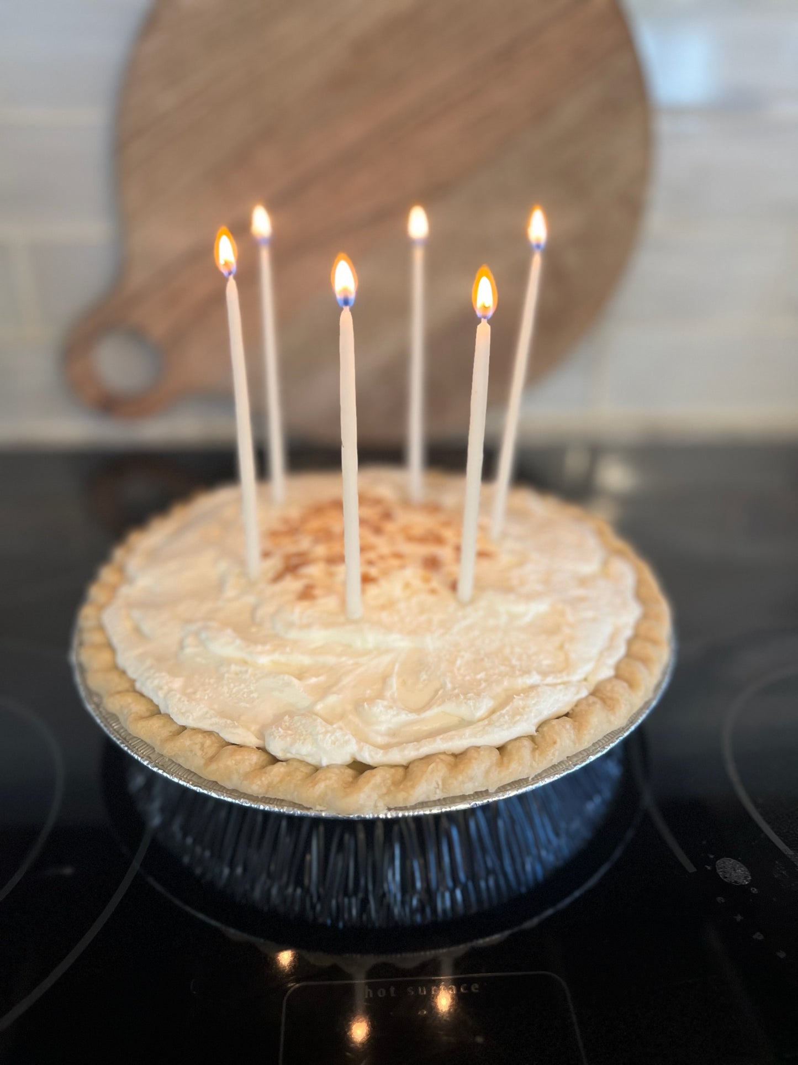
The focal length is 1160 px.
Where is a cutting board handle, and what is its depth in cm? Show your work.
Location: (88, 363)
Edge pixels: (88, 312), (146, 413)
Size in pixels = sqrt((146 - 88)^2 + (413 - 312)^2) = 116 px
Physical size: about 7.1 cm
Distance = focal length * physical size / size in pixels = 1160 * 7.1 / 116 = 71.0 cm
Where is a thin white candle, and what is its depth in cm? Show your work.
Location: (348, 431)
Edge pixels: (342, 252), (354, 617)
Size in pixels = sqrt((354 - 342)^2 + (617 - 252)^2) = 365 px
Physical size: about 13.7 cm
Distance = focal length * physical size / size in pixels = 1160 * 13.7 / 365 = 43.5 cm
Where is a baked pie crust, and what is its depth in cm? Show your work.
Location: (383, 778)
Edge pixels: (119, 719), (651, 693)
Size in pixels = sqrt((651 - 119)^2 + (719 - 693)^2) = 533 px
Physical size: about 20.1 cm
Distance = focal length * physical size / size in pixels = 1160 * 20.1 / 533 = 43.7 cm
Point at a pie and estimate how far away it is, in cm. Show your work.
Location: (375, 667)
Edge pixels: (77, 645), (668, 641)
Size in pixels = sqrt((668 - 77)^2 + (645 - 641)^2) = 591 px
Physical size: about 24.2 cm
Distance = focal length * physical size / size in pixels = 1160 * 24.2 / 591 = 47.5 cm
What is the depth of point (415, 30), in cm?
63.6
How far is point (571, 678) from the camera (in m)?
0.467
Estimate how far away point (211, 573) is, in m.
0.522
